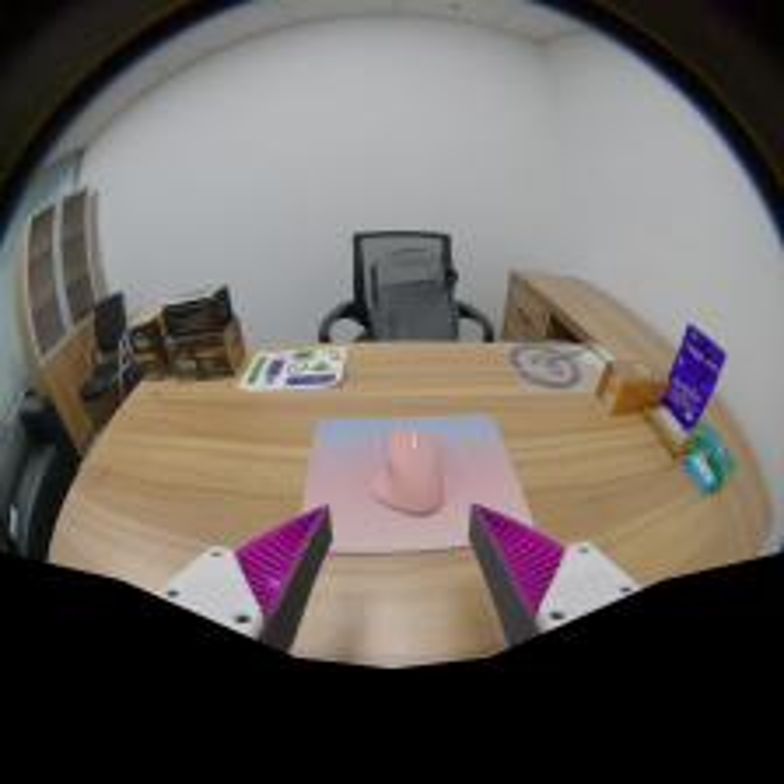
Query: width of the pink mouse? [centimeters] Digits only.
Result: 6.2
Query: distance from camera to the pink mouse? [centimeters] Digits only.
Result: 31.9
